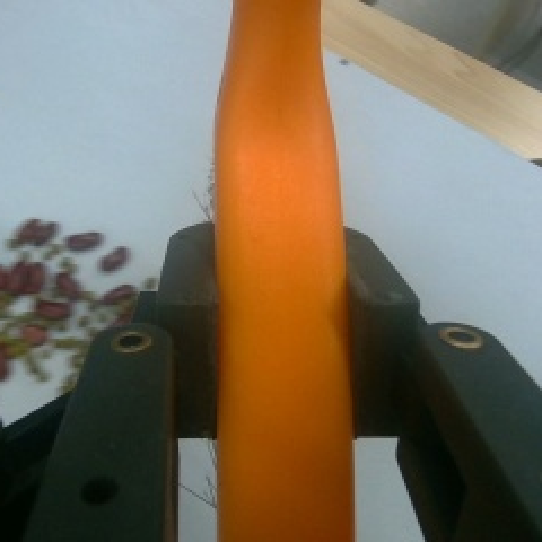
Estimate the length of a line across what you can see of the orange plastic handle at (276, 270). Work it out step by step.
True span: about 2.0 cm
Opposite edges: (218, 271), (344, 270)
Span in the image = sqrt((344 - 218)^2 + (271 - 270)^2) = 126 px
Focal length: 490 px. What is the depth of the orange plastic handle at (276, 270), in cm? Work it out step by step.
Distance = focal length * true span / span in the image = 490 * 2.0 / 126 = 7.8 cm
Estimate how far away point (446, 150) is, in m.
0.285
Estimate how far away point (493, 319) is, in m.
0.230
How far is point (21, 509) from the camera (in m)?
0.062
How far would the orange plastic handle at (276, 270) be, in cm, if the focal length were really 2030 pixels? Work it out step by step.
Distance = focal length * true span / span in the image = 2030 * 2.0 / 126 = 32.2 cm
